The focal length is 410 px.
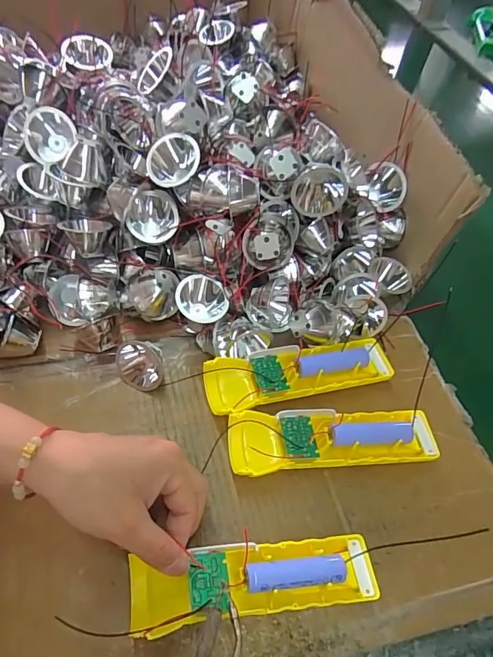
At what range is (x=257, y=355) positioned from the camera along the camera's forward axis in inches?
13.67

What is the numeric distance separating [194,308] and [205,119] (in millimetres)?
143

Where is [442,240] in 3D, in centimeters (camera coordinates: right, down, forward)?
(16.0, -6.5, 37.7)

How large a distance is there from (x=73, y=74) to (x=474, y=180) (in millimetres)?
337

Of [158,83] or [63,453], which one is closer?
[63,453]

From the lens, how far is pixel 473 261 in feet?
1.700

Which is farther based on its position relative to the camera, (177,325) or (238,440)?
(177,325)

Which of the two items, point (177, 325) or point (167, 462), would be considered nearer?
point (167, 462)

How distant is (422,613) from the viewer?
0.840 feet

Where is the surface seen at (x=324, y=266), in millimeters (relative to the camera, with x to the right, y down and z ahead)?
(69, -50, 407)

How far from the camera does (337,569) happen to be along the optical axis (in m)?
0.246

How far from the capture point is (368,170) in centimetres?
40.4

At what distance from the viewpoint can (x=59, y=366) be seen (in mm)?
344

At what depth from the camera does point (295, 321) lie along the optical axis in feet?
1.201

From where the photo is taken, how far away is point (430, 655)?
0.803ft

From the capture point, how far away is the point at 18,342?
1.060ft

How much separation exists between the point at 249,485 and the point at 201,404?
0.260ft

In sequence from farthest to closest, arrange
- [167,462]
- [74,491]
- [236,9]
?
[236,9]
[167,462]
[74,491]

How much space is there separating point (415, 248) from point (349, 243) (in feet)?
0.192

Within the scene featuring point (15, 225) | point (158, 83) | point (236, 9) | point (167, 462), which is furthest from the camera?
point (236, 9)

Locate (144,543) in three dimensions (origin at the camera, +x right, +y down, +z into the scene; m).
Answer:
(-0.059, 0.125, 0.215)

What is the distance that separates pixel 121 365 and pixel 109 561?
14.8 cm

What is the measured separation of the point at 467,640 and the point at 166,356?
0.998ft
